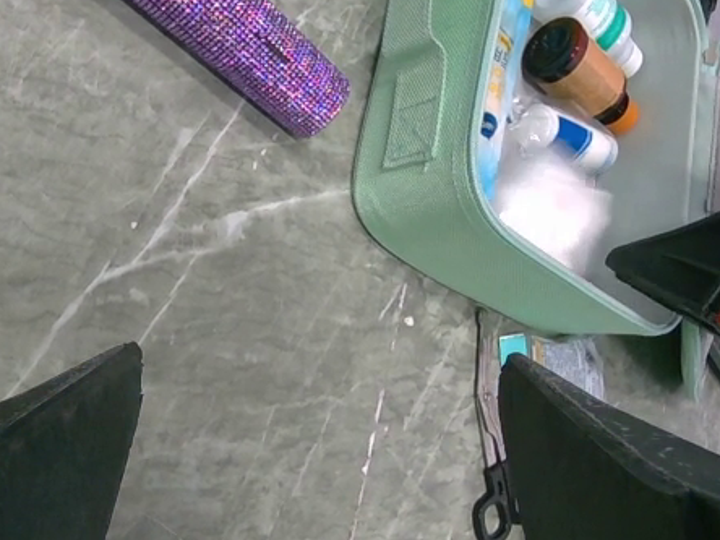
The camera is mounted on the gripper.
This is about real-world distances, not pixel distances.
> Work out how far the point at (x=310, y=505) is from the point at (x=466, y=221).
Close to 6.1 inches.
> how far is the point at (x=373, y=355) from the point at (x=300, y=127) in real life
Estimated: 5.0 inches.
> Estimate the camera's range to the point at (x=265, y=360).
11.6 inches.
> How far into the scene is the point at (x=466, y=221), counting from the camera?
11.5 inches or so.
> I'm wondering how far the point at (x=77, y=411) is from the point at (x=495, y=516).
Somewhere around 13.5 inches.
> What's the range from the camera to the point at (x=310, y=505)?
Around 12.0 inches.
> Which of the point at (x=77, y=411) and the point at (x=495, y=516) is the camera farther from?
The point at (x=495, y=516), by depth.
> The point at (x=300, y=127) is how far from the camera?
It's roughly 11.7 inches from the lens.
